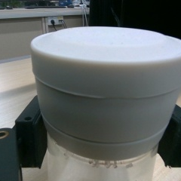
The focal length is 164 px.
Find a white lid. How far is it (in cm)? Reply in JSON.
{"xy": [109, 75], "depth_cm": 4.3}
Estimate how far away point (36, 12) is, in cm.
151.8
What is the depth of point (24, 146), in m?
0.073
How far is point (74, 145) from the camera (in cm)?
6.0
